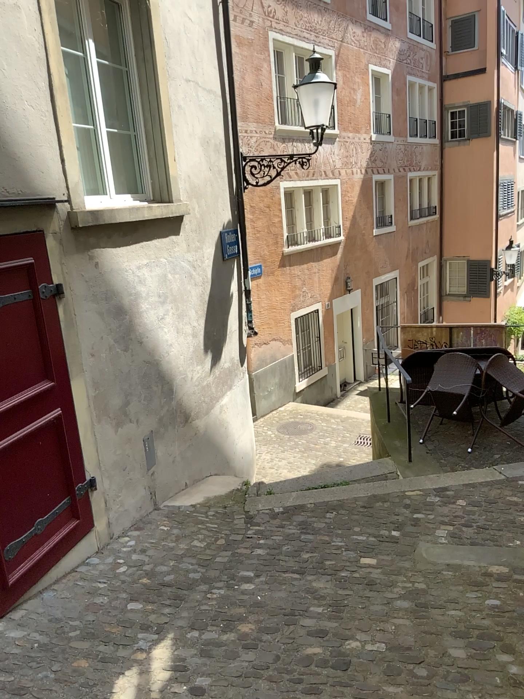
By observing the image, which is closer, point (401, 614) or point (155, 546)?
point (401, 614)

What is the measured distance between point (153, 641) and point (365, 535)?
69.2 inches

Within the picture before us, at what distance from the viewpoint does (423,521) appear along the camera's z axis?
427cm

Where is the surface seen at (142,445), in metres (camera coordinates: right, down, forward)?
(-0.97, 0.78, 4.66)

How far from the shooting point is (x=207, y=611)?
3123 millimetres

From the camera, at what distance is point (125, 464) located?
4.39 meters

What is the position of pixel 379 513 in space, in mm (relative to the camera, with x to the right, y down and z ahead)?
(899, 1281, 4496)

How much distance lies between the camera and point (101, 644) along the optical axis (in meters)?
2.83

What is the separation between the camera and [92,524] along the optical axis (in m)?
3.88

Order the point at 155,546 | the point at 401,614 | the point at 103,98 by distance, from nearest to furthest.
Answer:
the point at 401,614 → the point at 155,546 → the point at 103,98

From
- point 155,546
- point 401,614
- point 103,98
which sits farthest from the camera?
point 103,98

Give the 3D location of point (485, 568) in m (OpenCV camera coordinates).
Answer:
(1.32, 1.31, 3.46)

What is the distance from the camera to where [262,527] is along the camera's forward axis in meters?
4.34

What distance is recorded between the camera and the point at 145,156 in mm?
4723

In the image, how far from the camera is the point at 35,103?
11.0ft

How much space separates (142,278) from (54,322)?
119 cm

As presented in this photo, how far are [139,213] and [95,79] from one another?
39.1 inches

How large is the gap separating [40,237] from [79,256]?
0.42m

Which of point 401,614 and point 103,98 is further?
point 103,98

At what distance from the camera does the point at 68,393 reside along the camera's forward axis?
142 inches

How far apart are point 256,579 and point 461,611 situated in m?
1.17

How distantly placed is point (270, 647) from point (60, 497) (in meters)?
1.58
